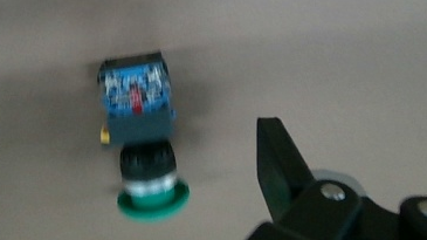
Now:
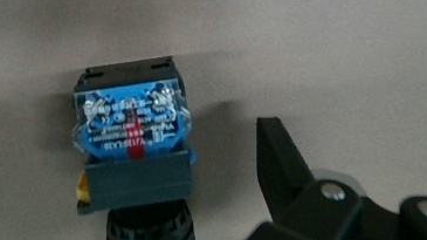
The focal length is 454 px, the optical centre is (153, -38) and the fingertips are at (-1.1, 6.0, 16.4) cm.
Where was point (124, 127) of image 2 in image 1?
[130, 95]
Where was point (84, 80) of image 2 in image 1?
[104, 64]
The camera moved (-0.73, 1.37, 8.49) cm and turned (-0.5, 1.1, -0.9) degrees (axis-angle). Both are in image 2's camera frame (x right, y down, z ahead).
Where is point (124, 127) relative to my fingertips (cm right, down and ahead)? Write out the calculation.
Match in image 1: (130, 95)
Lens distortion: small
Without the rotation = (130, 95) rotated by (0.5, -1.1, 0.9) degrees = (119, 90)
Disparity in y = 90 − 127 = -37 px
Pixels from centre = 90 − (-38) = 128 px
Depth = (focal length × move down − pixels from centre × move ahead) ÷ disparity = (454 × 1.37 − 128 × 8.49) ÷ (-37) = (621.98 − 1086.72) ÷ (-37) = -464.74 ÷ (-37) = 12.6 cm
Right of the camera = (x − centre x) × depth ÷ focal length = (124 − 153) × 12.6 ÷ 454 = -0.8 cm
Down from the camera = (y − centre y) × depth ÷ focal length = (127 − (-38)) × 12.6 ÷ 454 = 4.6 cm
Offset = (right, down, depth) − fingertips = (-0.8, 4.6, 12.6) − (-1.1, 6.0, 16.4) = (0.3, -1.4, -3.8) cm
Would the fingertips close on that exact spot? maybe
